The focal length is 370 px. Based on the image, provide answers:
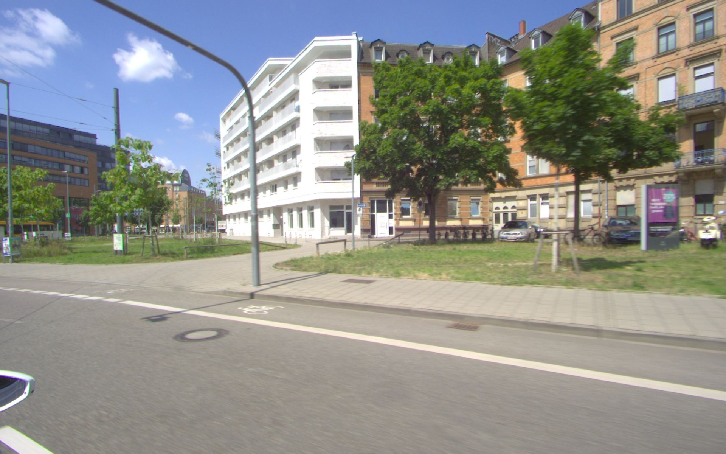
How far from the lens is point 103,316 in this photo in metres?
7.01

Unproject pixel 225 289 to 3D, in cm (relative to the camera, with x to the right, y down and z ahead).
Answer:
(-353, 137, 947)

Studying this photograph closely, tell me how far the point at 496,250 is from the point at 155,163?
56.9ft

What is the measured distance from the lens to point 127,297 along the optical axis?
8.91 meters

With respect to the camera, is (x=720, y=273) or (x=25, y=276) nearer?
(x=720, y=273)

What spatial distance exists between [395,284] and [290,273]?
383 cm

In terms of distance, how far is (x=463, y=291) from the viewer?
27.0 ft

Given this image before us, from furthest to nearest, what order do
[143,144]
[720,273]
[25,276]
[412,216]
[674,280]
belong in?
1. [412,216]
2. [143,144]
3. [25,276]
4. [720,273]
5. [674,280]

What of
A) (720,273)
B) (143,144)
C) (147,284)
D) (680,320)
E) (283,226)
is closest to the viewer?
(680,320)

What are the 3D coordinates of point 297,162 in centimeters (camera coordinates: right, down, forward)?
(-699, -730, 3938)

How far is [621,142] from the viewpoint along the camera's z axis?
13.9m

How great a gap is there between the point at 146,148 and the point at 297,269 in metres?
12.1

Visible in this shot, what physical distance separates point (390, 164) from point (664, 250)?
12.5 m

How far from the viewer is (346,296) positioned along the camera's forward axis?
325 inches

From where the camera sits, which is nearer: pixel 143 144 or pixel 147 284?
pixel 147 284

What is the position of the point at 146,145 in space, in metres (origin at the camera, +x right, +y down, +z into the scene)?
(-11.10, -4.38, 19.02)

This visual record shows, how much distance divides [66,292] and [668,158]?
67.8ft

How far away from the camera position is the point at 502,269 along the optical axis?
11.5 metres

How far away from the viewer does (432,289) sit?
860 centimetres

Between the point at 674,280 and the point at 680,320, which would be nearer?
the point at 680,320

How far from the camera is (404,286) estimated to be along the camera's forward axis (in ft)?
29.4

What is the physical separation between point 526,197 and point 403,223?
454 inches

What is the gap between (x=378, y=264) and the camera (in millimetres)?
13420
